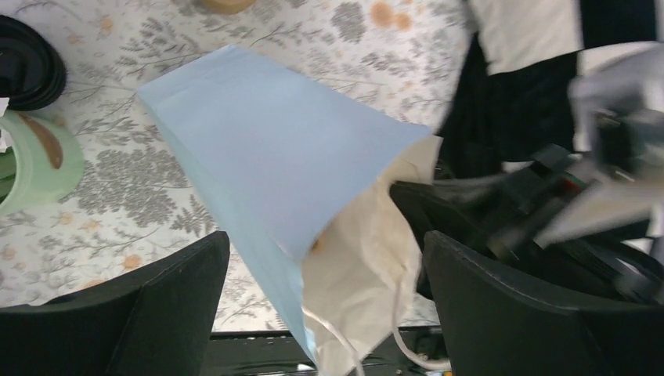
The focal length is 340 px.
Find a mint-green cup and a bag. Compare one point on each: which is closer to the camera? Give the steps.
Mint-green cup: at (49, 160), depth ≈ 32.3 cm
Bag: at (294, 157), depth ≈ 21.3 cm
Depths: 21.3 < 32.3
Closer: bag
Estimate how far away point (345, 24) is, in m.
0.52
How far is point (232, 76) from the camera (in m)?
0.31
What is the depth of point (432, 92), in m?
0.59
